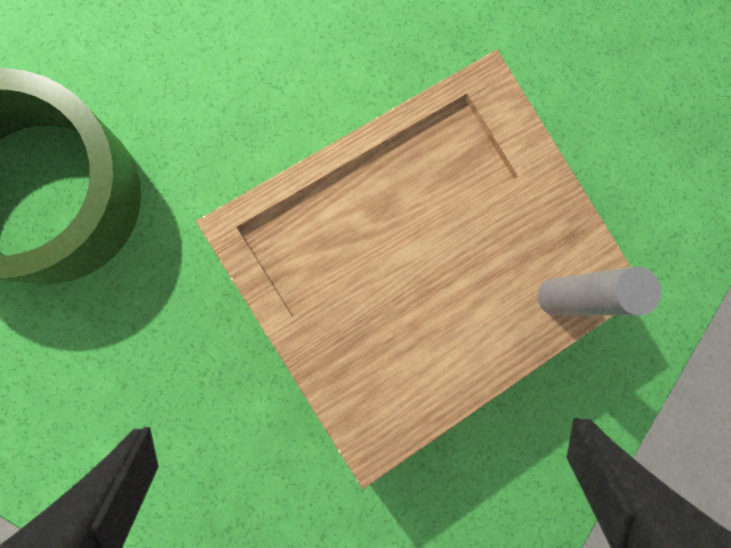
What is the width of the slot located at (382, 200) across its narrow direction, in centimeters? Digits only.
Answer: 5
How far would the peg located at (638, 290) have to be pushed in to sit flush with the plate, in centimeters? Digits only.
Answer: 6
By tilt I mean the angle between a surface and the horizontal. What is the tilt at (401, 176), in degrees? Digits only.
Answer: 0
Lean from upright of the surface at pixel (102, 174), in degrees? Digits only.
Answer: 90
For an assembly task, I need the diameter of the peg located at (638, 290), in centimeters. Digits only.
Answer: 2
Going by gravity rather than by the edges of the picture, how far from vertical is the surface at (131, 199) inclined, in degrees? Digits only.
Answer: 0
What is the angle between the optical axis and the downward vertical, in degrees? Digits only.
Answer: 9
